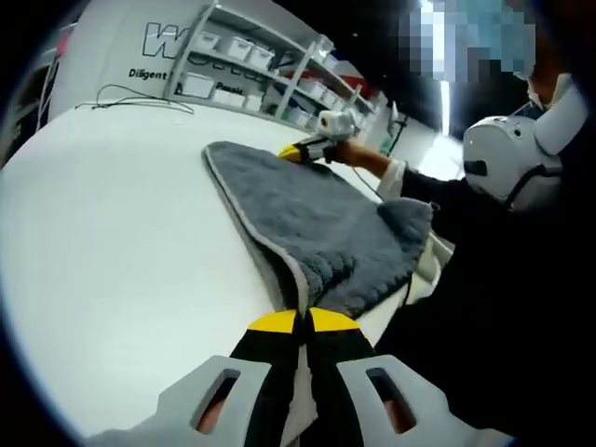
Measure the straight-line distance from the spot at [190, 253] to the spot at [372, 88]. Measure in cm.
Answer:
567.5 cm
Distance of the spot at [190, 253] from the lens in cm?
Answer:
12.8 cm
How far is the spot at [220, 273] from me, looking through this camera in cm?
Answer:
12.8 cm
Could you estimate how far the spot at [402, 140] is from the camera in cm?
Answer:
500.1 cm
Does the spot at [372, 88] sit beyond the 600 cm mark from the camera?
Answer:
nope
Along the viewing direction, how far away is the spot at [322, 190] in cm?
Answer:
33.1 cm
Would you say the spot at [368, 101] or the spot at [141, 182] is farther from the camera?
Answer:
the spot at [368, 101]
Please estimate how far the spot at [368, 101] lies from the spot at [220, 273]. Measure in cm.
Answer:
549.3 cm
